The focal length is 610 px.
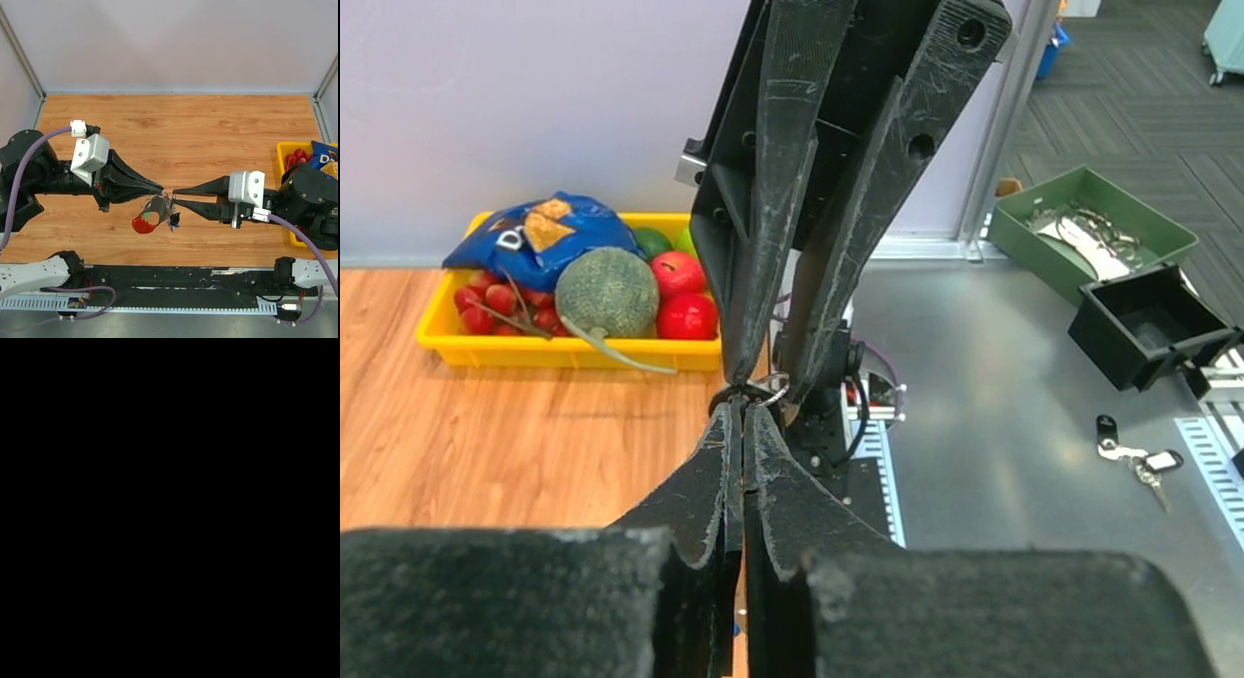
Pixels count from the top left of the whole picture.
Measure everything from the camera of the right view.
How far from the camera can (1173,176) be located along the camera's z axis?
2.570 metres

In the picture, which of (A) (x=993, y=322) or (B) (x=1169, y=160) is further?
(B) (x=1169, y=160)

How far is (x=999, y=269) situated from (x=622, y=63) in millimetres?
579

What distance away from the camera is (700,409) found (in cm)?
71.2

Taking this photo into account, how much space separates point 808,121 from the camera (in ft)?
0.555

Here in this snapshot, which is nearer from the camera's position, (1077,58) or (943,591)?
(943,591)

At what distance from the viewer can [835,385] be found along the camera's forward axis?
0.627 metres

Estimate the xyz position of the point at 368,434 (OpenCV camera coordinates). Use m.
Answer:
(-0.486, 0.110, 0.662)

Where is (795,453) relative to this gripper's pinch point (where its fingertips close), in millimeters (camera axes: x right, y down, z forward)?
(15, 107, 530)

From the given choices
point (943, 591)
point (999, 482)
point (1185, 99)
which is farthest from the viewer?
point (1185, 99)

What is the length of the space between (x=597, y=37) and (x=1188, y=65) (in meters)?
3.563

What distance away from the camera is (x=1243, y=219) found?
239.1 centimetres

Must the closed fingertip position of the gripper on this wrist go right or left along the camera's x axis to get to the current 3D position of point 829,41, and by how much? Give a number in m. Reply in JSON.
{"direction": "right", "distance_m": 0.022}

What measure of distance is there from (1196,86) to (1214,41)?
1.026 feet

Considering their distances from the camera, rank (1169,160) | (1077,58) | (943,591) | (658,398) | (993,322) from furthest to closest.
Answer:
1. (1077,58)
2. (1169,160)
3. (993,322)
4. (658,398)
5. (943,591)

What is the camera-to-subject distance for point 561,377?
73.0cm

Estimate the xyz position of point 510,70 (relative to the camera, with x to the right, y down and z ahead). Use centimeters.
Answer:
(-34.0, -32.5, 71.2)

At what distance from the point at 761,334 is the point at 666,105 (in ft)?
2.227

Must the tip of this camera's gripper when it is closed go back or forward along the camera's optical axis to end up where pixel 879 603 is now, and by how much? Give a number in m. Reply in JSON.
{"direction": "back", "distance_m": 0.117}

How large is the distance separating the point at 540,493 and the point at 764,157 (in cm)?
57.3

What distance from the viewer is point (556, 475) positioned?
0.644 meters

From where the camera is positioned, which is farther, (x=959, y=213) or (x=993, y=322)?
(x=959, y=213)

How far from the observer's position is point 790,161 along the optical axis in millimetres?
168

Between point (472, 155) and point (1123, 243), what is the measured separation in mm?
930

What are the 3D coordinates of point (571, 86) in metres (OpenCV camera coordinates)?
(-0.273, -0.310, 0.733)

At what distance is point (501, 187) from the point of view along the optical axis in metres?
0.832

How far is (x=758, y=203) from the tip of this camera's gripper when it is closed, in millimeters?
59
